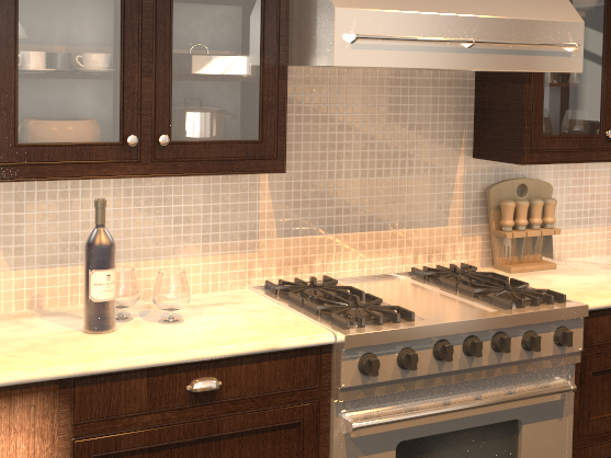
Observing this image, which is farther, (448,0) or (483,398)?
(483,398)

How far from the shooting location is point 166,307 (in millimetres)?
2867

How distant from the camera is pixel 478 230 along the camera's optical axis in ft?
12.3

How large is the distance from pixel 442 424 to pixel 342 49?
119 cm

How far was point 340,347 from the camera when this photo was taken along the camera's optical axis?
110 inches

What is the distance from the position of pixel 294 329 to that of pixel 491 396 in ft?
2.33

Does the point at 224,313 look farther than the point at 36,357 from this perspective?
Yes

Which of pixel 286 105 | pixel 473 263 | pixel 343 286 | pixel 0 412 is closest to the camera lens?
pixel 0 412

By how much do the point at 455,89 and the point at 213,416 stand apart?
1.60 meters

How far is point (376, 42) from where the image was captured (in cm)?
276

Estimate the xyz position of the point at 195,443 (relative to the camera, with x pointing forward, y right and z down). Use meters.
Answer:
(2.70, -0.29, 0.57)

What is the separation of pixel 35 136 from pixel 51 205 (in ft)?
1.27

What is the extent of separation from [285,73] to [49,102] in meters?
0.72

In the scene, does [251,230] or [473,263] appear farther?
[473,263]

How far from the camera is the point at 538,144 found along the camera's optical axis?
3452 millimetres

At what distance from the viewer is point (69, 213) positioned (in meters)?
3.05

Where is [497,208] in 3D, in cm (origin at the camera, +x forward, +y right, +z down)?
(371, 74, -8)

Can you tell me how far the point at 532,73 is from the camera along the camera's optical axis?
340cm

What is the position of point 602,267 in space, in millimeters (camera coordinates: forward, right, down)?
(3811, 1172, 153)

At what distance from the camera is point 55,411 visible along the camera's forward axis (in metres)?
2.50

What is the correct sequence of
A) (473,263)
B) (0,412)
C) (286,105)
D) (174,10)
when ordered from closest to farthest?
(0,412) → (174,10) → (286,105) → (473,263)

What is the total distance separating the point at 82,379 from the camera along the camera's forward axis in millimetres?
2524

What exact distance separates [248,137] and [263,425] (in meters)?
0.85
